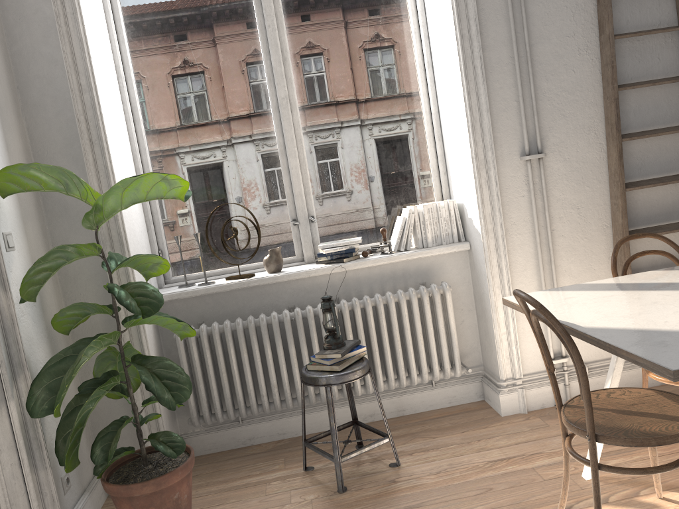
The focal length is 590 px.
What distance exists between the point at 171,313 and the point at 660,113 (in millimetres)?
2844

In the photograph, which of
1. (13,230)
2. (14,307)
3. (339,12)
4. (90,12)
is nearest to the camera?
(14,307)

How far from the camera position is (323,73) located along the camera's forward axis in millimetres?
3419

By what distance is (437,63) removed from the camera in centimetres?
335

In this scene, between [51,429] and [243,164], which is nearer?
[51,429]

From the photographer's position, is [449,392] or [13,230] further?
[449,392]

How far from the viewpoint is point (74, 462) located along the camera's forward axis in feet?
7.78

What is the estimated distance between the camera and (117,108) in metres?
3.15

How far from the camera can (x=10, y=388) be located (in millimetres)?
2221

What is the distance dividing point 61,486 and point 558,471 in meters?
2.15

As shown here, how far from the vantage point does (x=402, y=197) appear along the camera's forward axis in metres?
3.54

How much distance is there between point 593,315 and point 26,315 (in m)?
2.24

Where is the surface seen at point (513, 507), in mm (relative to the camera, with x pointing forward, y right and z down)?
(2328, 689, 982)

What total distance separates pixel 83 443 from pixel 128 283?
98 cm

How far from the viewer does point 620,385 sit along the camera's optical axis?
3240 millimetres

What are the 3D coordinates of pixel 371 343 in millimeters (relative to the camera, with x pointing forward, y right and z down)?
(3186, 174, 456)

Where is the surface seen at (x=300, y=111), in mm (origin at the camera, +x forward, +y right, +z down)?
(3427, -230, -862)

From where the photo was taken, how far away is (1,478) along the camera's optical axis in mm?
2156

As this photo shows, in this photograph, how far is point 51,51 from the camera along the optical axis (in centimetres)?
278

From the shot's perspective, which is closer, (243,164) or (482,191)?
(482,191)

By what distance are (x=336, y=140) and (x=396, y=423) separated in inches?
65.7

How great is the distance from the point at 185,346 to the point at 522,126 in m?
2.13

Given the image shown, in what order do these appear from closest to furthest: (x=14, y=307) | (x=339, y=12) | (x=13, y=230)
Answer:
(x=14, y=307), (x=13, y=230), (x=339, y=12)
